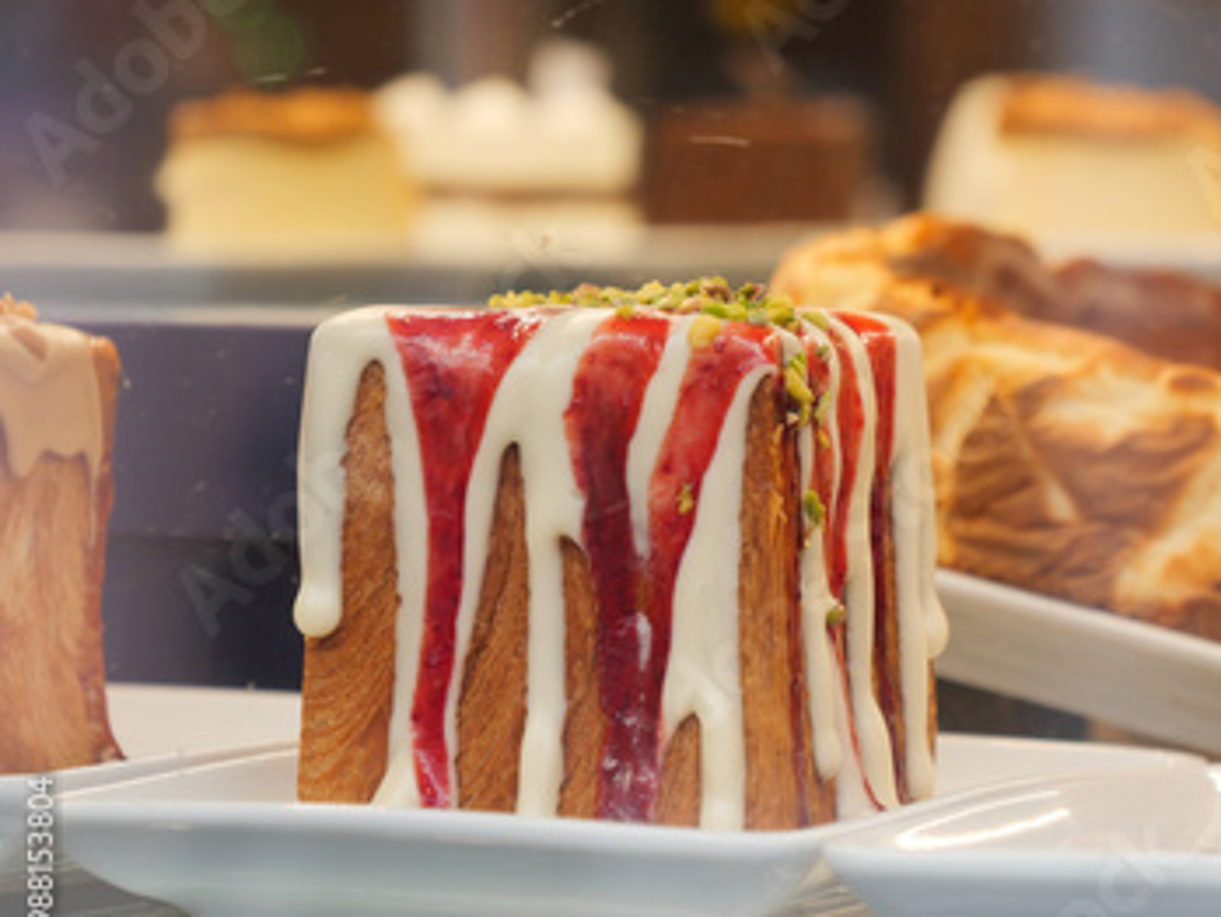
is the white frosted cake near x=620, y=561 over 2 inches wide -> yes
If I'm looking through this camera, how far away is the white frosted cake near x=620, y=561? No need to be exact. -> ~21 inches
